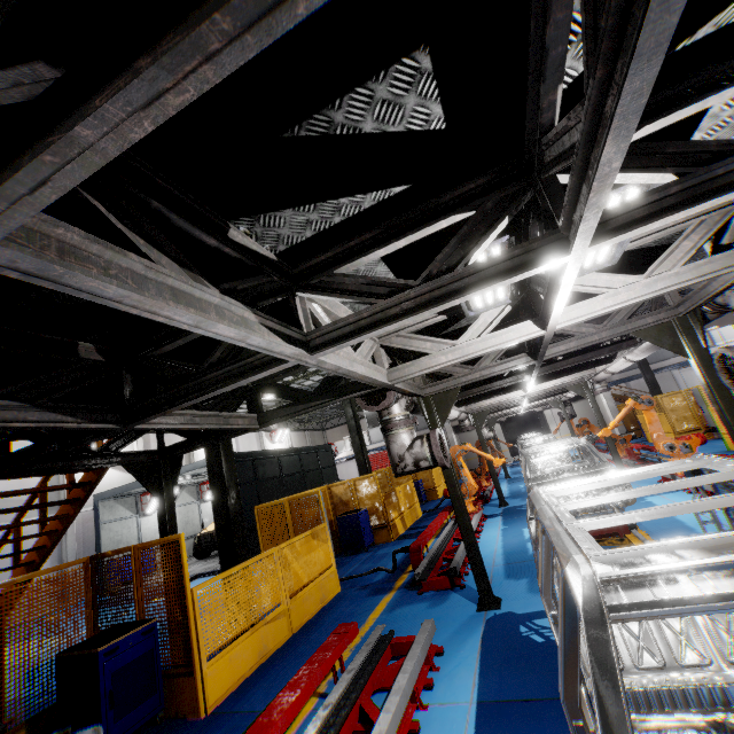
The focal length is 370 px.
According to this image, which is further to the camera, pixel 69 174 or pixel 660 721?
pixel 660 721

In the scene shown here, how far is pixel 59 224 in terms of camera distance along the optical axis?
1.33 metres

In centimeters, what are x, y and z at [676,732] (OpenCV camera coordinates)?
(196, 232, 233)

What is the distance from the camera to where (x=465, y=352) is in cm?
445

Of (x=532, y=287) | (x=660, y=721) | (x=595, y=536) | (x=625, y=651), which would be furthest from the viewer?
(x=595, y=536)

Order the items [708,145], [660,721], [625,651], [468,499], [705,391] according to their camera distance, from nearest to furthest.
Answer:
[708,145] → [660,721] → [625,651] → [705,391] → [468,499]

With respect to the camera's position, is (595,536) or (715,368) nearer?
(715,368)

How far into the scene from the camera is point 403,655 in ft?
15.8

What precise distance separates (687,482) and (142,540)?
75.1 feet

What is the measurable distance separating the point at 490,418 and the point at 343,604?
621 inches

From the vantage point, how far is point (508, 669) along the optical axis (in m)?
4.06

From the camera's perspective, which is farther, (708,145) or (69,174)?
(708,145)

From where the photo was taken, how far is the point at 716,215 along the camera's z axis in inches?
147

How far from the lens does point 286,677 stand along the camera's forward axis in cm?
517

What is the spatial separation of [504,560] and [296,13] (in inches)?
346

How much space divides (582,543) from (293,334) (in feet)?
7.23

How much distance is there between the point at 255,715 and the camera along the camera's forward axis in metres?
4.46

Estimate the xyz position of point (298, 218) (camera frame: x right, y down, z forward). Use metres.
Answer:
(-0.47, -1.03, 2.54)

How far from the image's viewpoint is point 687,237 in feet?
12.4

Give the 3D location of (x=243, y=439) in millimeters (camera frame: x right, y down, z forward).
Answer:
(-10551, 6232, 31406)

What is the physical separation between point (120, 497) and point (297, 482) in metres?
8.81

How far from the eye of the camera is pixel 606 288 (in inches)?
156

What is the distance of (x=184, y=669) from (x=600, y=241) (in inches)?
267
